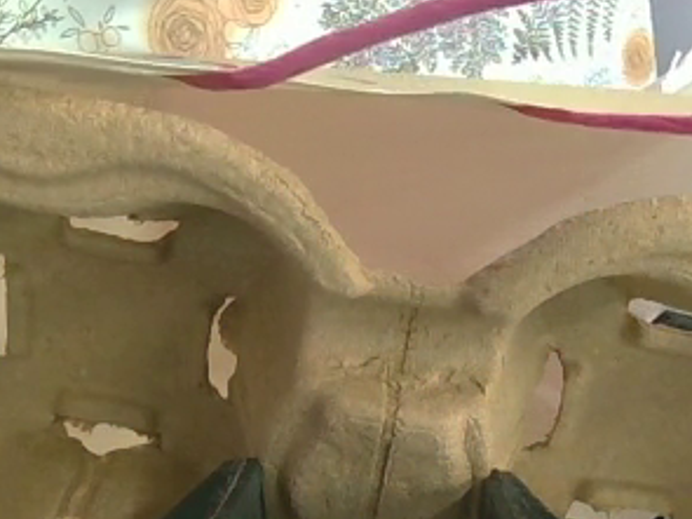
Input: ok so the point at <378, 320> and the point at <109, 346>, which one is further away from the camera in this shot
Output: The point at <109, 346>
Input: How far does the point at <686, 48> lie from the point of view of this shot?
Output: 68.9 centimeters
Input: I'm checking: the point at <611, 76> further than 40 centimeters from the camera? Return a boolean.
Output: True
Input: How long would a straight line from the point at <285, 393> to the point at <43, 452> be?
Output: 6.4 centimeters
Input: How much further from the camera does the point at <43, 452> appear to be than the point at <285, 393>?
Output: 3.7 centimeters
